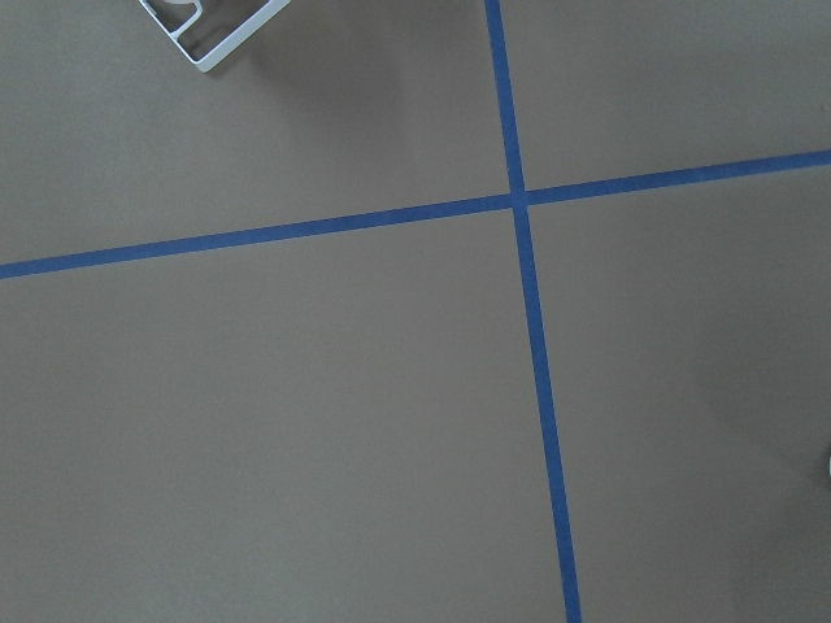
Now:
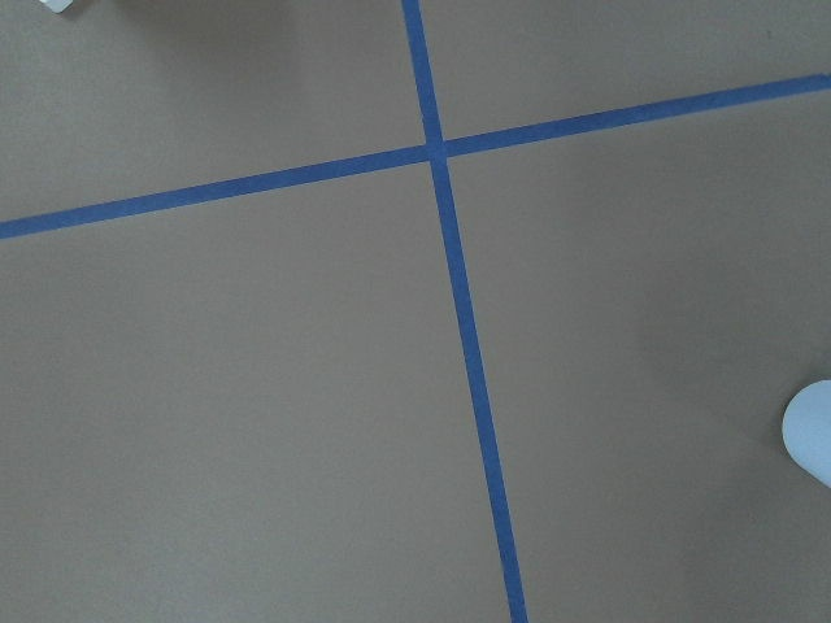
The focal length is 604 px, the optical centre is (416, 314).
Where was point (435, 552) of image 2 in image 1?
[500, 558]
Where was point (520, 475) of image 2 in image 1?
[581, 493]
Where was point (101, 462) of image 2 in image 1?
[210, 457]
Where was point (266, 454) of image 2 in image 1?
[354, 459]
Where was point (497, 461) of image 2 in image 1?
[561, 478]
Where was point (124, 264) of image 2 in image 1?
[243, 285]
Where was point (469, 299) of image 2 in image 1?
[542, 330]
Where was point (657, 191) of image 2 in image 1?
[716, 243]
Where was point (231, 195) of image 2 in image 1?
[339, 230]
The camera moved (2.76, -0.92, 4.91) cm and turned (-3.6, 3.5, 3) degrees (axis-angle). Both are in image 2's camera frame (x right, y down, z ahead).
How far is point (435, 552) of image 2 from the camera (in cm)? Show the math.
In image 1: (500, 558)
Lens distortion: small
With the camera's turn undone = (500, 558) rotated by (3.6, -3.5, -3) degrees = (472, 510)
Shift in y = 510 − 552 = -42 px
Pixels from centre = 510 − 314 = 196 px
Depth = (focal length × move down − pixels from centre × move ahead) ÷ shift = (604 × (-0.92) − 196 × 4.91) ÷ (-42) = (-555.68 − 962.36) ÷ (-42) = -1518.04 ÷ (-42) = 36.1 cm
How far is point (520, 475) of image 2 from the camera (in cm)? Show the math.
In image 1: (581, 493)
Lens distortion: small
With the camera's turn undone = (581, 493) rotated by (3.6, -3.5, -3) degrees = (548, 443)
Shift in y = 443 − 475 = -32 px
Pixels from centre = 443 − 314 = 129 px
Depth = (focal length × move down − pixels from centre × move ahead) ÷ shift = (604 × (-0.92) − 129 × 4.91) ÷ (-32) = (-555.68 − 633.39) ÷ (-32) = -1189.07 ÷ (-32) = 37.2 cm
